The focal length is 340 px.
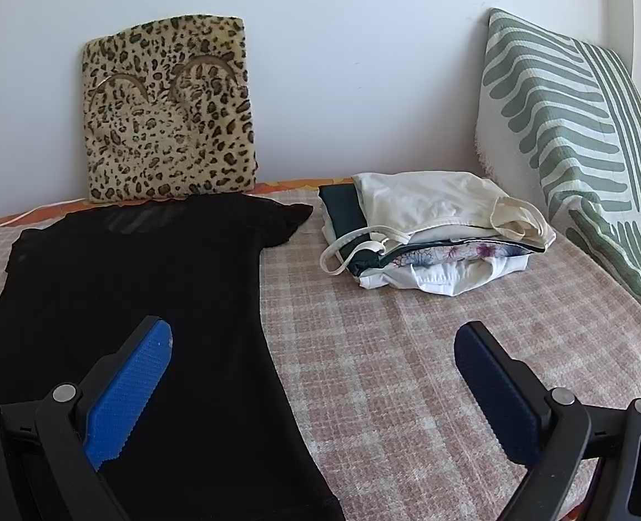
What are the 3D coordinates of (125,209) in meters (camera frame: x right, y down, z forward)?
(-0.361, -0.087, 0.555)

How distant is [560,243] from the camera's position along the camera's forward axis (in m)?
0.450

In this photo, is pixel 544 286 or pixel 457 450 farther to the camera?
pixel 544 286

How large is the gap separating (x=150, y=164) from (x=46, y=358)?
43.9 cm

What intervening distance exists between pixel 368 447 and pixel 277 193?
0.462m

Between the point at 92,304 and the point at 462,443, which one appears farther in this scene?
the point at 92,304

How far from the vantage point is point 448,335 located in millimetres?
320

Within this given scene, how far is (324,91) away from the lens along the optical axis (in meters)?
0.655

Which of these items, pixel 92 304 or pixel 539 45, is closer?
pixel 92 304

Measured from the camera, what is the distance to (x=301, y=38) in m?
0.586

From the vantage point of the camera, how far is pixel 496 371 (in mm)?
81

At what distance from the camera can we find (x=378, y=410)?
25.4 centimetres

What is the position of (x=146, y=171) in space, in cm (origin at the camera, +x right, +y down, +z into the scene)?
(-33.7, -16.7, 58.7)

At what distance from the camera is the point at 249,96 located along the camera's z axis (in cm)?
63.4

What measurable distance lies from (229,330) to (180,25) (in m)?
0.562

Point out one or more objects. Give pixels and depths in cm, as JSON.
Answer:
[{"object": "green-striped pillow", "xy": [580, 140], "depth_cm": 52.7}]

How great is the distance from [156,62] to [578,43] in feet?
3.517

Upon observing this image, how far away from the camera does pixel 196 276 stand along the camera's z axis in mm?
386
